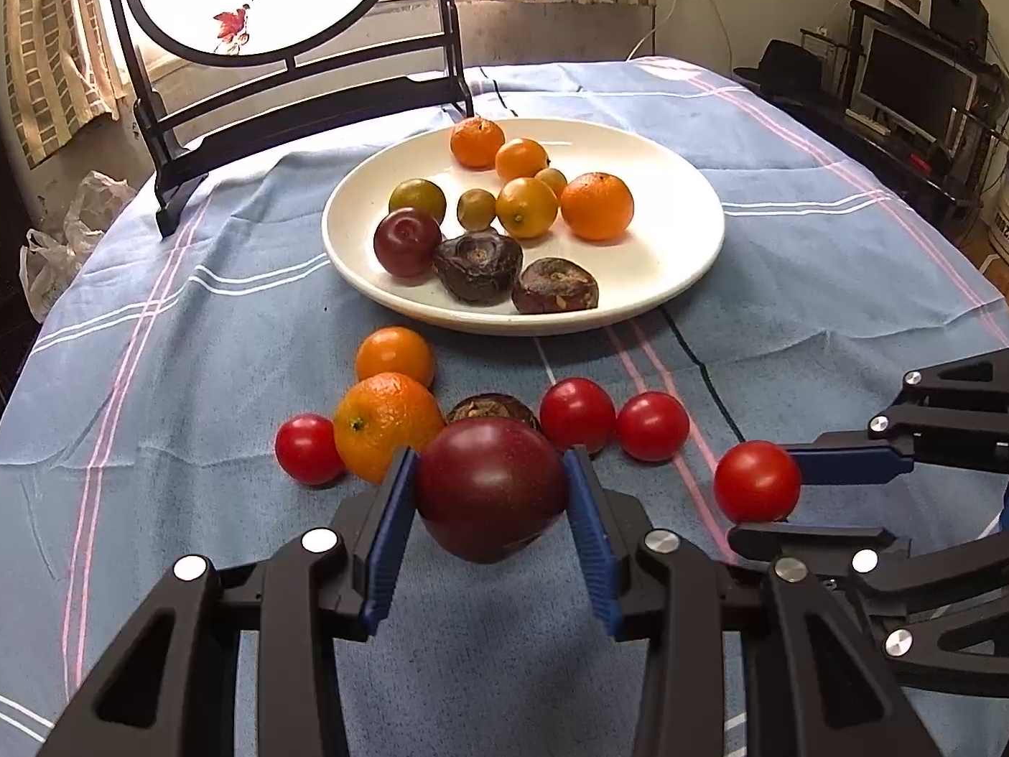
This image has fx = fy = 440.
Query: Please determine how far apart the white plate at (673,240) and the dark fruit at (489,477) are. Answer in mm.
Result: Just about 214 millimeters.
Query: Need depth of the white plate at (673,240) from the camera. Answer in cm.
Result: The camera is 25.3 centimeters from the white plate at (673,240).
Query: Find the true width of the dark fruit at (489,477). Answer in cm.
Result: Best guess: 3.8 centimeters.
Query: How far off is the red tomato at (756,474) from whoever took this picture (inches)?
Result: Maybe 4.4 inches.
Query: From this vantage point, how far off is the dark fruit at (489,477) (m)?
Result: The camera is 0.102 meters from the dark fruit at (489,477).
